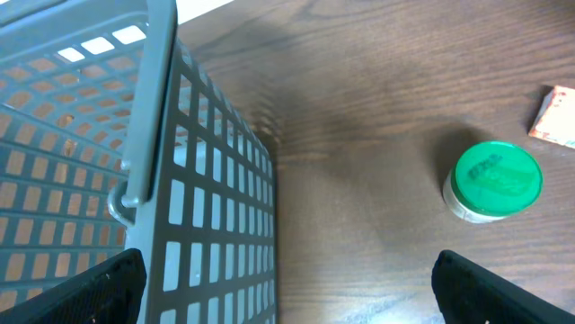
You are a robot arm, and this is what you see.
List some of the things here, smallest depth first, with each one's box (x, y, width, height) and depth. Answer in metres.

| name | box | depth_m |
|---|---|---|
| green lid jar | [443, 141, 101, 82] | 0.251 |
| small white box | [529, 86, 46, 62] | 0.298 |
| gray plastic basket | [0, 0, 277, 323] | 0.399 |

